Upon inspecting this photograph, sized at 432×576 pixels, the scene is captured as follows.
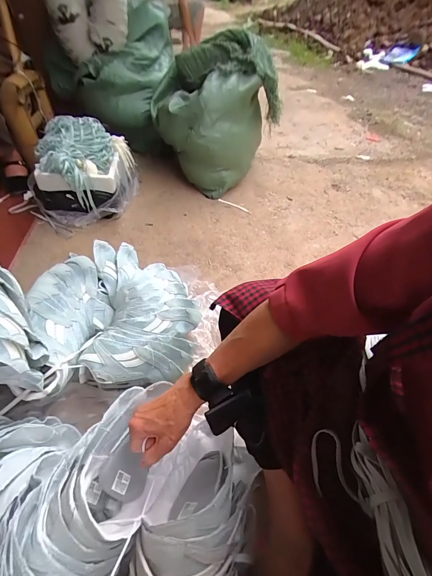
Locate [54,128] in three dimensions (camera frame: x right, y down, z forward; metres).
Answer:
(-0.567, -0.560, 1.032)

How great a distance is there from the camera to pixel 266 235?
3.697 feet

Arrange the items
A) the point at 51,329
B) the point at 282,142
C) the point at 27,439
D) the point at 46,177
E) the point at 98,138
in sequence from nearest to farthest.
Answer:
1. the point at 27,439
2. the point at 51,329
3. the point at 46,177
4. the point at 98,138
5. the point at 282,142

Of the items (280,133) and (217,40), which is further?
(280,133)

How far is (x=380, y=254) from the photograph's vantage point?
273 millimetres

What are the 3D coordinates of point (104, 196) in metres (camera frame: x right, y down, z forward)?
(-0.391, -0.321, 1.030)

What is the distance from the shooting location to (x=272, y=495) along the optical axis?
442 mm

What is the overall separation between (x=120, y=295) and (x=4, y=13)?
1.18 m

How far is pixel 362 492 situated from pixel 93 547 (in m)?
0.34

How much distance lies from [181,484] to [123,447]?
123 millimetres

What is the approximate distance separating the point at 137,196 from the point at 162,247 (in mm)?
305

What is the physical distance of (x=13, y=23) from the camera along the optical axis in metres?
1.08

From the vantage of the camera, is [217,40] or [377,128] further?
[377,128]

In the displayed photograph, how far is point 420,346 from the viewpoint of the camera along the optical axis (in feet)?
0.75

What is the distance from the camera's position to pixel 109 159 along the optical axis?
108.3 centimetres

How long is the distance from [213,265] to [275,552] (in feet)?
2.45

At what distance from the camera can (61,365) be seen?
0.57m

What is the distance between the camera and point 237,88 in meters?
1.14

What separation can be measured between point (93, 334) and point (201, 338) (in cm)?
26.4

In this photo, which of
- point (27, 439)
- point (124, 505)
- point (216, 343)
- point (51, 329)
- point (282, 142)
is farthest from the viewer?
point (282, 142)

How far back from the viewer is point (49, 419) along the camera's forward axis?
56.9cm

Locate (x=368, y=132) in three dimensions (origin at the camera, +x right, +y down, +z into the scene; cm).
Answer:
(101.6, -103.6, 194.8)

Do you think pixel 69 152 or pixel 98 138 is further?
pixel 98 138
